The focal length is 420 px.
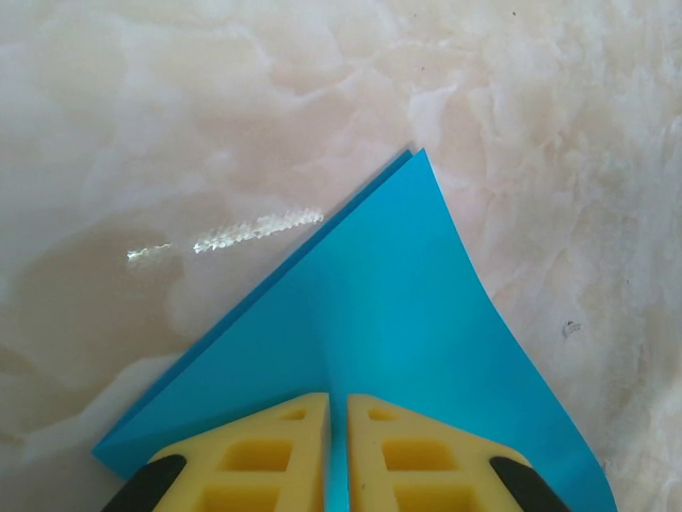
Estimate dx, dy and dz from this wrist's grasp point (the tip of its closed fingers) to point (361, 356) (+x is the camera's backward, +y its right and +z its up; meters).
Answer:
(-0.006, 0.006, 0.011)

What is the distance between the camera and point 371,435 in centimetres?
7.0

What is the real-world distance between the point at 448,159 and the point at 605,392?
5.32 inches

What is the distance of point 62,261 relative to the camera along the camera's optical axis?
0.066m

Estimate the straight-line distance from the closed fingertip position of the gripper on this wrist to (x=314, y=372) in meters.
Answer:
0.011

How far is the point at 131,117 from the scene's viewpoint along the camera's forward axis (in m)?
0.071

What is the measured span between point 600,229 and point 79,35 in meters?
0.189

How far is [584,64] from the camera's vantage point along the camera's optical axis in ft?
0.540

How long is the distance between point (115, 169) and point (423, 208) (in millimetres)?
73

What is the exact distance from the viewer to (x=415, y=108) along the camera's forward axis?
111 mm

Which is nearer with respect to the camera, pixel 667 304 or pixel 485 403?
pixel 485 403

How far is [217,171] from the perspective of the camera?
0.080m

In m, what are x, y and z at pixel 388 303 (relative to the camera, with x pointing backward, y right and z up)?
(-0.105, 0.014, -0.011)

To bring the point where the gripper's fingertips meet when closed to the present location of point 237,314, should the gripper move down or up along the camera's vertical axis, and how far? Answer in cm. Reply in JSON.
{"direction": "up", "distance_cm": 2.4}

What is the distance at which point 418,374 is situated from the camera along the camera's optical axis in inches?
4.39

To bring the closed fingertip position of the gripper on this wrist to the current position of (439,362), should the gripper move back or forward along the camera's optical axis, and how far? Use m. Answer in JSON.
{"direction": "forward", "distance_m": 0.022}

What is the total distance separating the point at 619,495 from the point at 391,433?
18.5 centimetres

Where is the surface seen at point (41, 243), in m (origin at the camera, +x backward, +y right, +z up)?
(-0.064, -0.045, 0.002)

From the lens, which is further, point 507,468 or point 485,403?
point 485,403

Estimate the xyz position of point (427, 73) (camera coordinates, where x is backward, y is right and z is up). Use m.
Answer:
(-0.114, 0.026, 0.051)

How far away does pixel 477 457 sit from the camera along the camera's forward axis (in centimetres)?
6.3

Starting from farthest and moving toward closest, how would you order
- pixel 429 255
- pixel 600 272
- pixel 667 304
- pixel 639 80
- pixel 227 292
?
1. pixel 667 304
2. pixel 639 80
3. pixel 600 272
4. pixel 429 255
5. pixel 227 292

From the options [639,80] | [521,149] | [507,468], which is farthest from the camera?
[639,80]

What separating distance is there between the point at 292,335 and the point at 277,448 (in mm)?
24

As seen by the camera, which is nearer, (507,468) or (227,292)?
(507,468)

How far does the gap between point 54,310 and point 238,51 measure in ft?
0.189

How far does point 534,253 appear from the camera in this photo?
14.5cm
